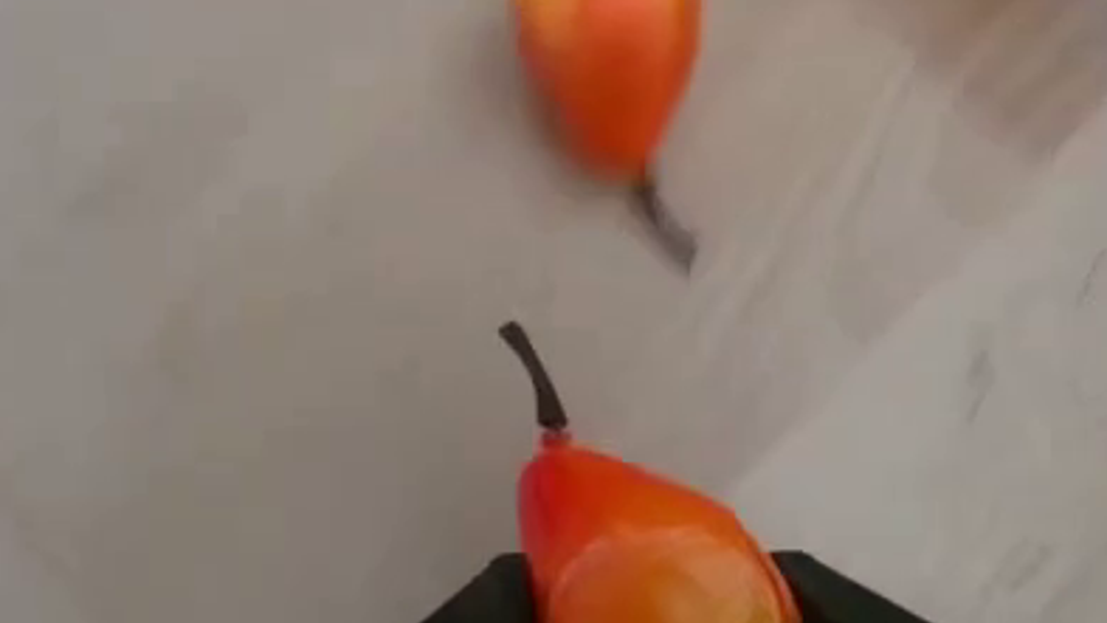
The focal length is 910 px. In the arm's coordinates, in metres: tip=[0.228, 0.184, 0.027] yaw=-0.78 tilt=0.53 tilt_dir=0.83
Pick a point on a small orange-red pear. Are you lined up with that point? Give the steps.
Small orange-red pear: at (663, 599)
Spot straight below the gripper: (646, 586)
Gap right in the image ≈ 0.000 m
Gap up in the image ≈ -0.001 m
Image right, in the arm's axes = (cos(yaw), sin(yaw)) = (cos(-0.78), sin(-0.78)) = (0.711, -0.703)
Image up, in the arm's axes = (-sin(yaw), cos(yaw)) = (0.703, 0.711)
Move = gap right · image right + gap up · image up = 0.000 · (0.711, -0.703) + (-0.001) · (0.703, 0.711) = (-0.001, -0.001) m
New position = tip + move = (0.228, 0.184) + (-0.001, -0.001) = (0.227, 0.183) m
Length of the move = √((-0.001)² + (-0.001)²) = 0.001 m
Lined up (within 0.02 m)? 0.001 < 0.02, so yes
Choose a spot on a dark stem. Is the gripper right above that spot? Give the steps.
Dark stem: at (550, 415)
Spot straight below the gripper: (646, 586)
Gap right in the image ≈ -0.013 m
Gap up in the image ≈ 0.026 m
Image right, in the arm's axes = (cos(yaw), sin(yaw)) = (cos(-0.78), sin(-0.78)) = (0.711, -0.703)
Image up, in the arm's axes = (-sin(yaw), cos(yaw)) = (0.703, 0.711)
Move = gap right · image right + gap up · image up = -0.013 · (0.711, -0.703) + 0.026 · (0.703, 0.711) = (0.009, 0.028) m
New position = tip + move = (0.228, 0.184) + (0.009, 0.028) = (0.237, 0.212) m
Length of the move = √(0.009² + 0.028²) = 0.029 m
Lined up (within 0.02 m)? 0.029 ≥ 0.02, so no
